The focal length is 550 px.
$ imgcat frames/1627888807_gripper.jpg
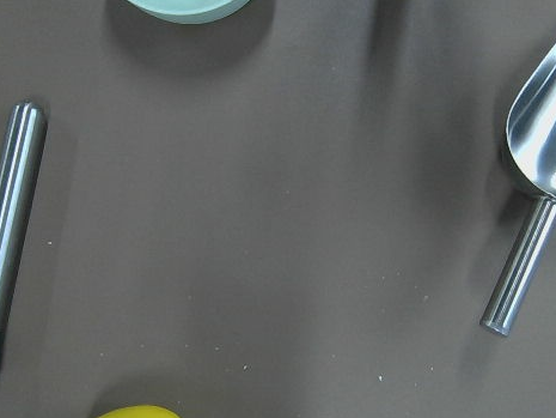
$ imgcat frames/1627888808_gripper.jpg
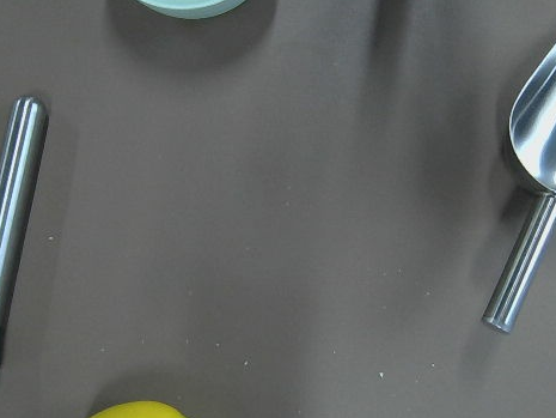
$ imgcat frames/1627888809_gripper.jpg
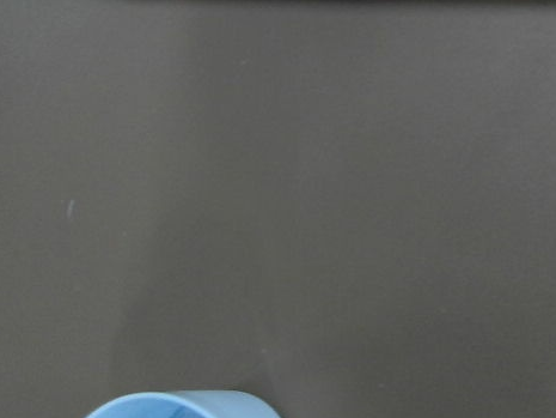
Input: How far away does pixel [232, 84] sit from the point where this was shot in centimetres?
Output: 28.8 centimeters.
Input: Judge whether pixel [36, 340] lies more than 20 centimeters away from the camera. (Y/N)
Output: Y.
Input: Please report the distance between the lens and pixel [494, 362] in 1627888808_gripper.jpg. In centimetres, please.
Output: 38.5 centimeters.
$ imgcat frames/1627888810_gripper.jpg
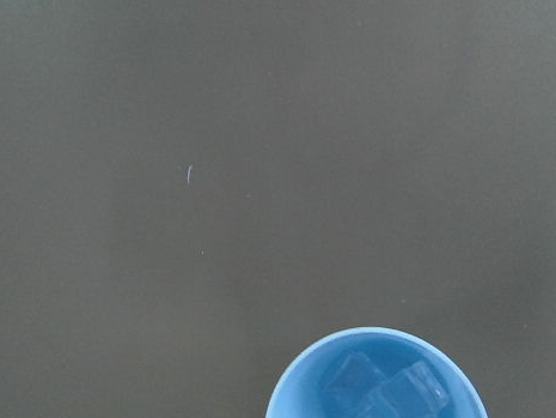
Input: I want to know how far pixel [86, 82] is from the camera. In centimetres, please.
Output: 32.6 centimeters.
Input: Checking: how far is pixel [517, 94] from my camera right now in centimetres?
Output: 26.9 centimeters.
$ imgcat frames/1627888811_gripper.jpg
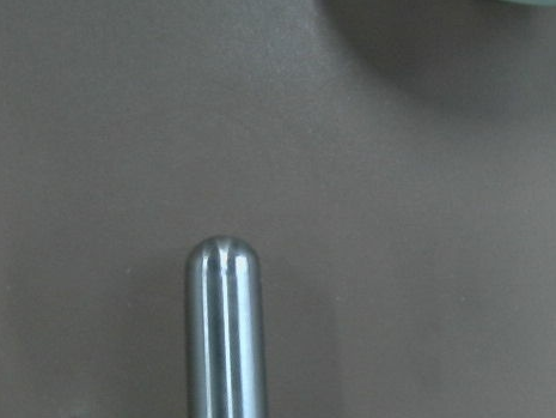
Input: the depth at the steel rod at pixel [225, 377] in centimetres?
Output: 17.1 centimeters.
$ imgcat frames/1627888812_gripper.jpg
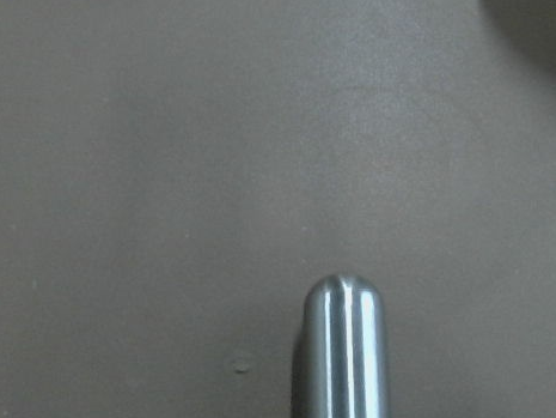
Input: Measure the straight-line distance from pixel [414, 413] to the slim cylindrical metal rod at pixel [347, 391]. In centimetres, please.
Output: 4.6 centimeters.
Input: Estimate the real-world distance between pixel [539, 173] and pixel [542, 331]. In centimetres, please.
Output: 5.8 centimeters.
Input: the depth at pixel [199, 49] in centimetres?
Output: 22.3 centimeters.
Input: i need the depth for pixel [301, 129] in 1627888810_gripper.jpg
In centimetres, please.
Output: 29.2 centimeters.
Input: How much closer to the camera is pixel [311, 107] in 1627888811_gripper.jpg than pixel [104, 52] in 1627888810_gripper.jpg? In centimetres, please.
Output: 12.4 centimeters.
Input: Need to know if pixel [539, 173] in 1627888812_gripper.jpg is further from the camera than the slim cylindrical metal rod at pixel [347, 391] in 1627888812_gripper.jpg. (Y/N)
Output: Y.
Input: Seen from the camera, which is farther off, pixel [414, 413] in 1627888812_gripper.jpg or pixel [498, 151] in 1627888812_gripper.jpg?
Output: Pixel [498, 151] in 1627888812_gripper.jpg.
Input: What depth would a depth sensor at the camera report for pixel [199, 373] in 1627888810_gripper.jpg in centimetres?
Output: 28.6 centimeters.
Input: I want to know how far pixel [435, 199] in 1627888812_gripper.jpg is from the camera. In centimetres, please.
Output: 19.6 centimeters.
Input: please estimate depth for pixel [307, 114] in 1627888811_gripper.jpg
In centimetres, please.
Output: 20.2 centimeters.
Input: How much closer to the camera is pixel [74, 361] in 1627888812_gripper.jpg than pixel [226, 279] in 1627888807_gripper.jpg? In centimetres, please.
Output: 22.8 centimeters.
